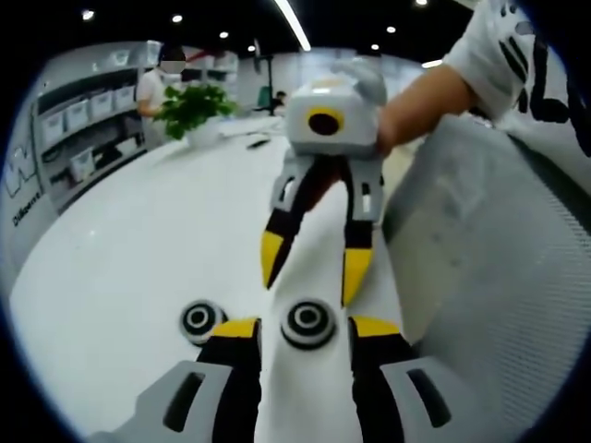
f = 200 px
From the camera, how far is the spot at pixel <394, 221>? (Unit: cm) 27.0 cm.
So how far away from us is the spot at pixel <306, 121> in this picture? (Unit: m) 0.128 m.
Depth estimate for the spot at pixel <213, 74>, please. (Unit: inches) 104.7 in.
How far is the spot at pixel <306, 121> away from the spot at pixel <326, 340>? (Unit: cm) 17.0 cm.
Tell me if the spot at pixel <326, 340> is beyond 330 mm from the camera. No.
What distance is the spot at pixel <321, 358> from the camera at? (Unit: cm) 12.7 cm.
